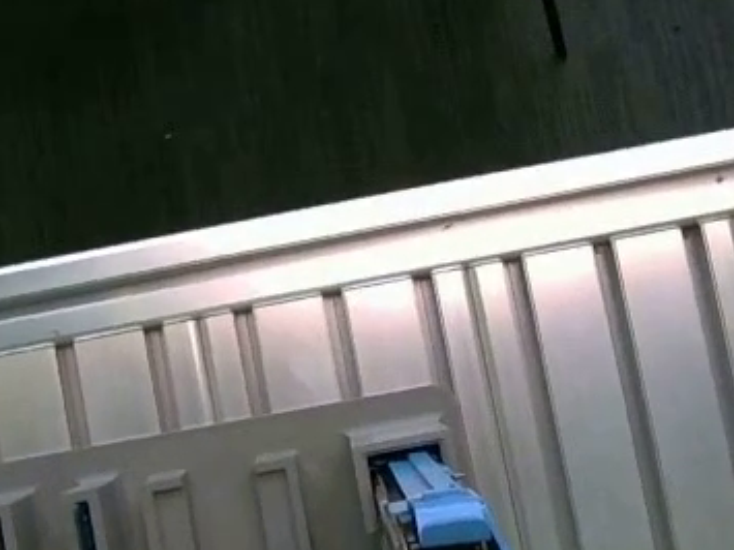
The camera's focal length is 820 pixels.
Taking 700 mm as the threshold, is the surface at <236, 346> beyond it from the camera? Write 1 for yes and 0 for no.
0
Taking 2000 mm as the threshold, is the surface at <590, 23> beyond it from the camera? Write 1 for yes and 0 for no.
0
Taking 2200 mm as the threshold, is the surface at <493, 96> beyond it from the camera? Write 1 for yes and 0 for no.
0
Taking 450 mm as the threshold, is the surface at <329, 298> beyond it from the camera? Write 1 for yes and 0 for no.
0
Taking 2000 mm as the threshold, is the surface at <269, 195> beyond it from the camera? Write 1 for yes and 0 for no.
0
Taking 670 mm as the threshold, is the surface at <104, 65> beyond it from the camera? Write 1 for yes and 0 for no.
1
